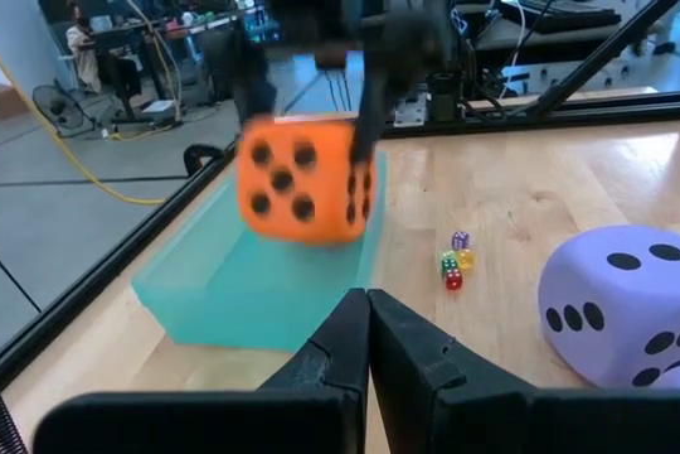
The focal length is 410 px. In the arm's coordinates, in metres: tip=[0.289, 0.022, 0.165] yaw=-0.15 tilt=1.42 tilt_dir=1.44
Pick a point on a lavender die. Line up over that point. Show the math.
Lavender die: at (637, 303)
Where the gripper would land: below the image
Error right in the image ≈ 0.144 m
Error up in the image ≈ 0.082 m
Image right, in the arm's axes = (cos(yaw), sin(yaw)) = (cos(-0.15), sin(-0.15)) = (0.989, -0.149)
Image up, in the arm's axes = (-sin(yaw), cos(yaw)) = (0.149, 0.989)
Move = error right * image right + error up * image up = 0.144 * (0.989, -0.149) + 0.082 * (0.149, 0.989) = (0.155, 0.060) m
New position = tip + move = (0.289, 0.022) + (0.155, 0.060) = (0.444, 0.082) m
Length of the move = sqrt(0.155^2 + 0.060^2) = 0.166 m
Already lined up (within 0.02 m)? 0.166 >= 0.02, so no
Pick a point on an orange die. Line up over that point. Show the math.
Orange die: at (304, 179)
Where the gripper would land: below the image
Error right in the image ≈ -0.030 m
Error up in the image ≈ 0.162 m
Image right, in the arm's axes = (cos(yaw), sin(yaw)) = (cos(-0.15), sin(-0.15)) = (0.989, -0.149)
Image up, in the arm's axes = (-sin(yaw), cos(yaw)) = (0.149, 0.989)
Move = error right * image right + error up * image up = -0.030 * (0.989, -0.149) + 0.162 * (0.149, 0.989) = (-0.006, 0.165) m
New position = tip + move = (0.289, 0.022) + (-0.006, 0.165) = (0.283, 0.187) m
Length of the move = sqrt((-0.006)^2 + 0.165^2) = 0.165 m
Already lined up (within 0.02 m)? 0.165 >= 0.02, so no
